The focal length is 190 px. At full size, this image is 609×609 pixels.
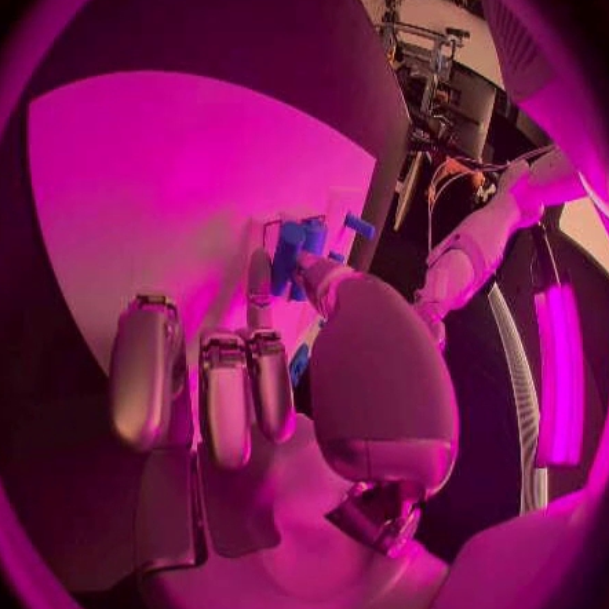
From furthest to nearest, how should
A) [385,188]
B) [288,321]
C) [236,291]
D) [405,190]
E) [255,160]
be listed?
[405,190], [385,188], [288,321], [236,291], [255,160]

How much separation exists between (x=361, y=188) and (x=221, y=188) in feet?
0.812

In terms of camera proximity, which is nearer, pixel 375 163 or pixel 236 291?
pixel 236 291

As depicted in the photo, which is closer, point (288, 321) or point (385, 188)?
point (288, 321)

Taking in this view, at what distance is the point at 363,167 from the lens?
24.3 centimetres

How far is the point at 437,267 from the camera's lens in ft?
1.011

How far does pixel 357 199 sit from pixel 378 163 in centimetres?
10.7

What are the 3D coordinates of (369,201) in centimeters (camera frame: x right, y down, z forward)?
(13.7, -17.0, 35.1)

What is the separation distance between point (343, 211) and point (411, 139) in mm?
561

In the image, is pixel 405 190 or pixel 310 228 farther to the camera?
pixel 405 190

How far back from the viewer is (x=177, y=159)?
0.196 feet

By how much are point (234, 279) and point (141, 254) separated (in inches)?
2.67

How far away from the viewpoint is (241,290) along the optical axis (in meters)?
0.138

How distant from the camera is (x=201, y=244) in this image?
0.092m

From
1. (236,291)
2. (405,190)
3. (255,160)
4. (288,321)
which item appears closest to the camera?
(255,160)

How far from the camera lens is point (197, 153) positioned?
67 millimetres

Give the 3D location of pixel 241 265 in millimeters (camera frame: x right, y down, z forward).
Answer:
(-45, -23, 127)

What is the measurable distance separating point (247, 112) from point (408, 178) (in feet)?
5.513

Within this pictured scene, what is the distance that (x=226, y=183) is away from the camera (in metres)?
0.088

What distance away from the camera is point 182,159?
6.2cm

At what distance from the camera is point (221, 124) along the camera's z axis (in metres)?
0.069

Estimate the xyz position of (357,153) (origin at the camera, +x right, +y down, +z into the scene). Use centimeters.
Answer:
(7.2, -15.9, 21.0)

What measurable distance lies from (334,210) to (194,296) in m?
0.175
